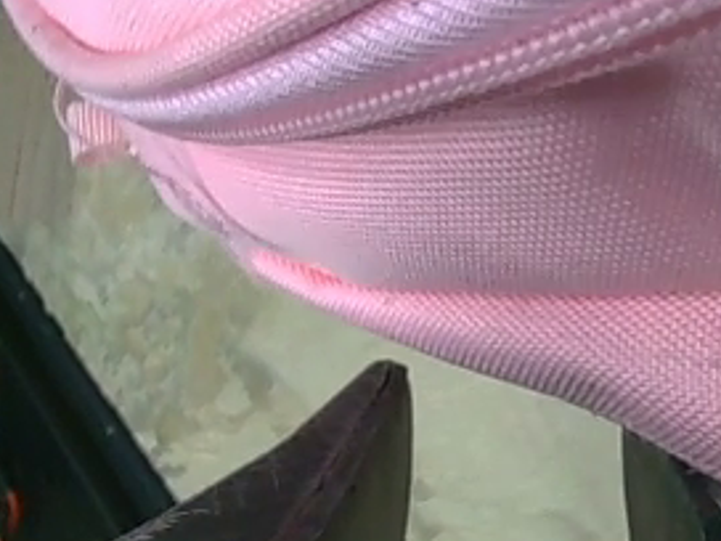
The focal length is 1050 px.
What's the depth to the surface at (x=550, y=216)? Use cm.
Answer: 9.0cm.
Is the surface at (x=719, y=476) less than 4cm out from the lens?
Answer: No.
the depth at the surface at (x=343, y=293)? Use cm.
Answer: 11.6cm.
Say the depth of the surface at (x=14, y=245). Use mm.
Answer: 360mm.
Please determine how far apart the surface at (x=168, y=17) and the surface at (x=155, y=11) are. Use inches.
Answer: 0.1in.
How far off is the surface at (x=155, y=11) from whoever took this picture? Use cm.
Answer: 11.1cm.
